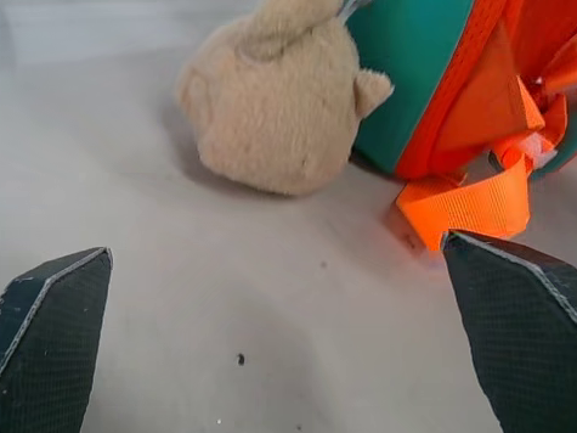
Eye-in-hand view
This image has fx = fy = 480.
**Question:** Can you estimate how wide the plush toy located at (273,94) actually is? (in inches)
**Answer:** 3.0 in.

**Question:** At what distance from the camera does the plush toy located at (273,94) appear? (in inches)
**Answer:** 7.2 in.

